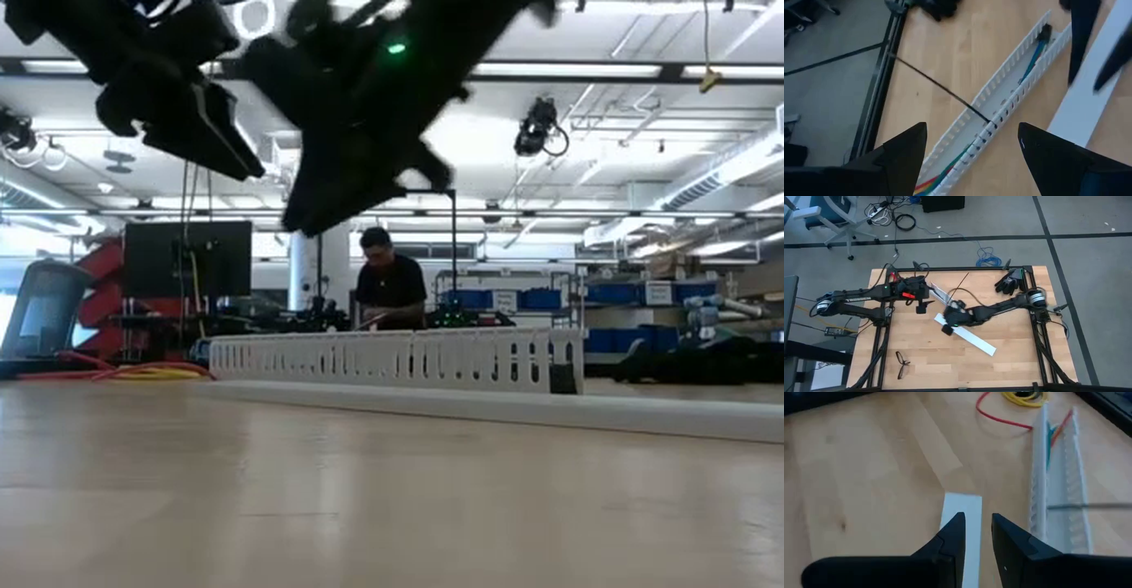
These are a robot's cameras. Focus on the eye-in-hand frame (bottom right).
<question>How far off is the flat white cover @ (972, 531) from the hand's fingertips? In centimeters, please.</question>
<answer>Approx. 11.5 centimetres</answer>
